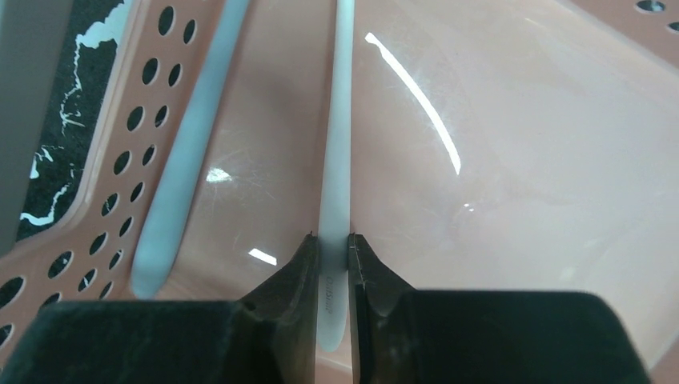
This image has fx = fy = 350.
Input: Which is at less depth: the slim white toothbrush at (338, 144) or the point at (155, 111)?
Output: point at (155, 111)
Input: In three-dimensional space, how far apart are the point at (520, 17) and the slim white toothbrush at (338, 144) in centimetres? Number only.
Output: 8.6
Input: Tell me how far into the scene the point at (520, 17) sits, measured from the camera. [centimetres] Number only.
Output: 13.2
